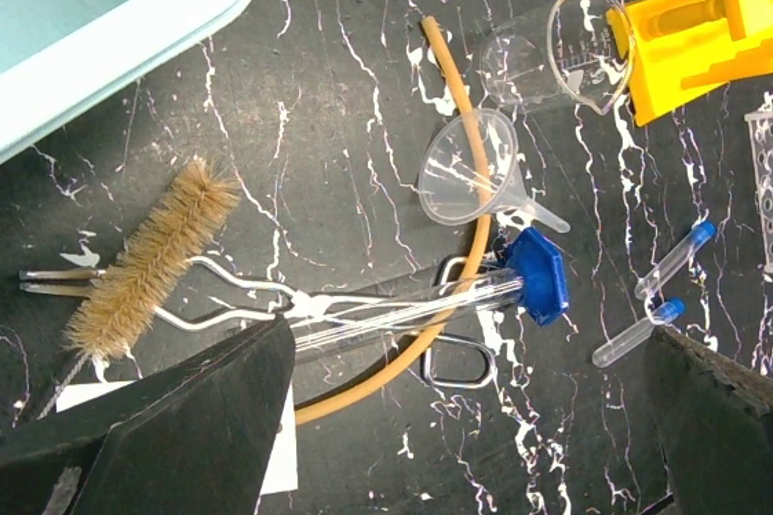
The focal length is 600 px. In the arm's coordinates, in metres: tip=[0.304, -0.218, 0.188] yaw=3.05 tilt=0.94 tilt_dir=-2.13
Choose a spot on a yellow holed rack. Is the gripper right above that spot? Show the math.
Yellow holed rack: at (744, 19)
Going straight down, the gripper lands at: (283, 278)
Offset right in the image ~ 0.219 m
Offset up in the image ~ 0.137 m
Image right, in the arm's axes = (cos(yaw), sin(yaw)) = (cos(3.05), sin(3.05)) = (-0.996, 0.091)
Image up, in the arm's axes = (-sin(yaw), cos(yaw)) = (-0.091, -0.996)
Move = offset right * image right + offset up * image up = 0.219 * (-0.996, 0.091) + 0.137 * (-0.091, -0.996) = (-0.231, -0.117) m
Goal = tip + move = (0.304, -0.218) + (-0.231, -0.117) = (0.073, -0.335) m
Distance to move = sqrt((-0.231)**2 + (-0.117)**2) = 0.259 m
Lined up (within 0.02 m)? 0.259 >= 0.02, so no
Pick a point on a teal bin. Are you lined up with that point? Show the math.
Teal bin: at (47, 10)
Going straight down, the gripper lands at: (283, 278)
Offset right in the image ~ -0.092 m
Offset up in the image ~ 0.111 m
Image right, in the arm's axes = (cos(yaw), sin(yaw)) = (cos(3.05), sin(3.05)) = (-0.996, 0.091)
Image up, in the arm's axes = (-sin(yaw), cos(yaw)) = (-0.091, -0.996)
Move = offset right * image right + offset up * image up = -0.092 * (-0.996, 0.091) + 0.111 * (-0.091, -0.996) = (0.082, -0.119) m
Goal = tip + move = (0.304, -0.218) + (0.082, -0.119) = (0.386, -0.337) m
Distance to move = sqrt(0.082**2 + (-0.119)**2) = 0.145 m
Lined up (within 0.02 m)? 0.145 >= 0.02, so no
